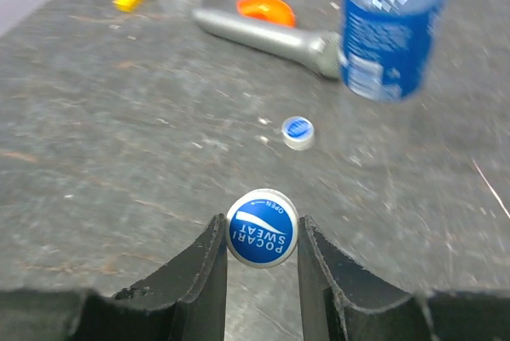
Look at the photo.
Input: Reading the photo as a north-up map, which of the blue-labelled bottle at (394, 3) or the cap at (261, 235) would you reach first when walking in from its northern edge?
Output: The blue-labelled bottle
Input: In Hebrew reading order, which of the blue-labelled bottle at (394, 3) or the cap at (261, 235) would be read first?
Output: The blue-labelled bottle
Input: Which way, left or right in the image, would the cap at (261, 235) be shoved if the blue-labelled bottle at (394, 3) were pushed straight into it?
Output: Left
